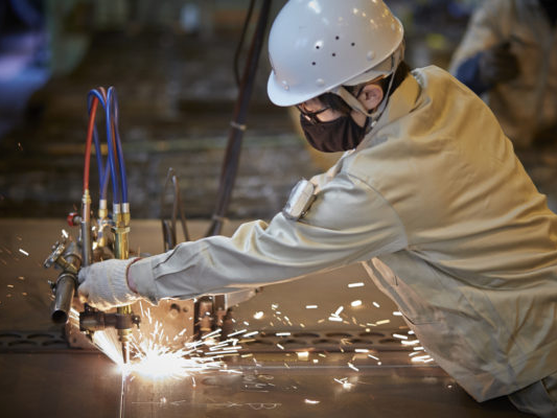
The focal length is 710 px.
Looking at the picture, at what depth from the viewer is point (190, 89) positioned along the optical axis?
11983mm

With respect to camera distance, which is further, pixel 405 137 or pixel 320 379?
pixel 320 379

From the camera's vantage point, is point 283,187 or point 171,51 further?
point 171,51

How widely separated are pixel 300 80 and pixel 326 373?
1070 mm

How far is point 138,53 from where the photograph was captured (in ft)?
45.6

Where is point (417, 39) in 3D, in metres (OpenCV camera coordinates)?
(2.72, -3.32, 13.88)

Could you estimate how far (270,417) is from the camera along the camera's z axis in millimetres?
2281

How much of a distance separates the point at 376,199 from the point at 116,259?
89cm

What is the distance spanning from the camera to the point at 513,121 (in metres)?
4.30

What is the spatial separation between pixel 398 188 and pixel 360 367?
0.88 metres

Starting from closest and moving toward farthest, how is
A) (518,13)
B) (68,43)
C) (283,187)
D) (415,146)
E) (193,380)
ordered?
1. (415,146)
2. (193,380)
3. (518,13)
4. (283,187)
5. (68,43)

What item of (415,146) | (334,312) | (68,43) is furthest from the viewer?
(68,43)

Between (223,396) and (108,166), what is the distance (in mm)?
882

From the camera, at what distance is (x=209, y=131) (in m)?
9.65

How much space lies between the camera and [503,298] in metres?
2.19

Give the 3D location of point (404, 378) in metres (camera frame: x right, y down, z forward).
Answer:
(0.46, 0.62, 2.58)

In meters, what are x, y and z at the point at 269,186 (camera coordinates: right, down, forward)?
(-0.09, -0.21, 6.73)

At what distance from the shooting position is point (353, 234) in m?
2.09

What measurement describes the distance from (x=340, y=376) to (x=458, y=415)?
449 millimetres

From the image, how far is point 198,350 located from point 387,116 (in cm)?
118

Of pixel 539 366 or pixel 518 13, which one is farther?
pixel 518 13

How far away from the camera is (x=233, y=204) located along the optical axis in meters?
6.09

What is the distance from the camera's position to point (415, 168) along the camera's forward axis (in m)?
2.09
